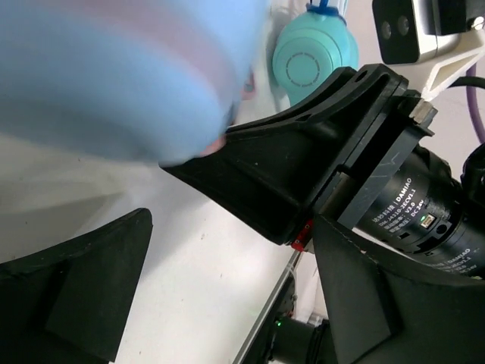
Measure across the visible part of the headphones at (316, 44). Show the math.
True size ≈ 7.9 cm
Endpoints: (273, 70), (347, 26)
Apparent size = sqrt((347 - 273)^2 + (70 - 26)^2) = 86 px
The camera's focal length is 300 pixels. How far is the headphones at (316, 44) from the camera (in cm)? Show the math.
Distance from the camera = focal length * true size / apparent size = 300 * 7.9 / 86 = 27.6 cm
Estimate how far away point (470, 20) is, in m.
0.14
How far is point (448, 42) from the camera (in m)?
0.15
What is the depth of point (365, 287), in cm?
8.7
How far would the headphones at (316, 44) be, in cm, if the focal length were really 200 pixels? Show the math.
Distance from the camera = focal length * true size / apparent size = 200 * 7.9 / 86 = 18.4 cm
